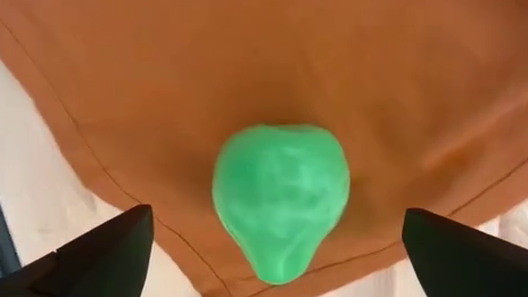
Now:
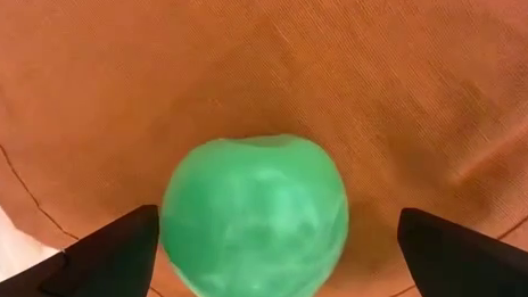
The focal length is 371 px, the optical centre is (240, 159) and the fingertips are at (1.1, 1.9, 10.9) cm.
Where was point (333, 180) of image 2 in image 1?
[341, 157]
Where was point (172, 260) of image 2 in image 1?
[217, 209]
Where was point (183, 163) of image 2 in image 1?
[233, 141]
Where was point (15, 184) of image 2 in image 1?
[85, 152]
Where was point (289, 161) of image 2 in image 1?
[311, 142]
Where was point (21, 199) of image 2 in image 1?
[90, 164]
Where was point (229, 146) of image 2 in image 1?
[269, 130]
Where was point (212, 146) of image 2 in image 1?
[256, 129]
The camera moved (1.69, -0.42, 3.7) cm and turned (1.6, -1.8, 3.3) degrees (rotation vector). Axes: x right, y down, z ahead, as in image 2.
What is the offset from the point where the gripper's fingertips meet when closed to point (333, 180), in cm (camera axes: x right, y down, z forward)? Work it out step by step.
Match in image 1: (341, 157)
Lens distortion: small
Without the rotation = (341, 157) rotated by (-1.6, 1.8, -3.3) degrees = (354, 161)
Shift in x = 354 - 333 = 21 px
Pixels from centre = 354 - 240 = 114 px
Depth = (focal length * move right - pixels from centre * move ahead) / shift = (371 * 1.69 - 114 * 3.7) / 21 = (626.99 - 421.8) / 21 = 205.19 / 21 = 9.8 cm
Right of the camera = (x - centre x) * depth / focal length = (333 - 240) * 9.8 / 371 = 2.5 cm
Down from the camera = (y - centre y) * depth / focal length = (180 - 159) * 9.8 / 371 = 0.6 cm
Offset = (right, down, depth) - fingertips = (2.5, 0.6, 9.8) - (1.1, 1.9, 10.9) = (1.4, -1.3, -1.1) cm
Between the fingers? maybe
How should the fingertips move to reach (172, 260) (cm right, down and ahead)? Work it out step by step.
Match in image 1: (217, 209)
Lens distortion: small
Without the rotation = (217, 209) rotated by (-1.6, 1.8, -3.3) degrees = (232, 220)
Shift in x = 232 - 172 = 60 px
Pixels from centre = 232 - 240 = -8 px
Depth = (focal length * move right - pixels from centre * move ahead) / shift = (371 * 1.69 - (-8) * 3.7) / 60 = (626.99 - (-29.6)) / 60 = 656.59 / 60 = 10.9 cm
Right of the camera = (x - centre x) * depth / focal length = (172 - 240) * 10.9 / 371 = -2.0 cm
Down from the camera = (y - centre y) * depth / focal length = (260 - 159) * 10.9 / 371 = 3.0 cm
Offset = (right, down, depth) - fingertips = (-2.0, 3.0, 10.9) - (1.1, 1.9, 10.9) = (-3.1, 1.1, 0.0) cm
Between the fingers? maybe
